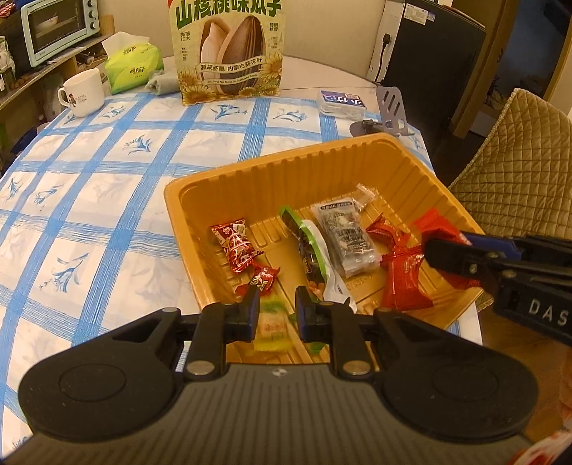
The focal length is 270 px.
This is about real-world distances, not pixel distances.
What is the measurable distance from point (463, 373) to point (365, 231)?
0.223 meters

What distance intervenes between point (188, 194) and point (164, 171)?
0.425ft

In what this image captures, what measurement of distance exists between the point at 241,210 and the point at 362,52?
103.0 cm

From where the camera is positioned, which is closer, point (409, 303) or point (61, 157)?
point (409, 303)

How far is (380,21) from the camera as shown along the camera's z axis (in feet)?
2.539

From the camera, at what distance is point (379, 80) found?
76.5 centimetres

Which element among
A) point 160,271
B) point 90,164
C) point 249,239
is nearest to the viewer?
point 160,271

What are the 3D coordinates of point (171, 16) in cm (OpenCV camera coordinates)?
(-16.6, -32.3, 29.1)

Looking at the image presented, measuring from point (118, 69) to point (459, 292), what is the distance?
2.323 ft

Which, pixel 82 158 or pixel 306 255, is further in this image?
pixel 82 158

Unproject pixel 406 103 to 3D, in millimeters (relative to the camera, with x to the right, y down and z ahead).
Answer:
(430, -412, 756)

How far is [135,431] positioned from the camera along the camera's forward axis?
0.035 meters

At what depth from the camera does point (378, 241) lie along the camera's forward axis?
285 mm

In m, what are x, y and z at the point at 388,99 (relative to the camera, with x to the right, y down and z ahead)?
(0.172, -0.199, 0.361)

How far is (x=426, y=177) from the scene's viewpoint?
27.1cm

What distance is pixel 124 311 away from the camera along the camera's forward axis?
210mm

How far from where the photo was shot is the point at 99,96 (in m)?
0.414

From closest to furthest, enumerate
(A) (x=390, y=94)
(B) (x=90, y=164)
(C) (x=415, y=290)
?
(C) (x=415, y=290)
(B) (x=90, y=164)
(A) (x=390, y=94)

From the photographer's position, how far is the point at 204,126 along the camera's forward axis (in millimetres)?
399

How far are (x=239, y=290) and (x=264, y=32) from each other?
41.0 cm

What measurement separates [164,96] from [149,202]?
0.302m

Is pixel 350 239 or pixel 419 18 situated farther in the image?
pixel 419 18

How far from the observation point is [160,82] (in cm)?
43.4
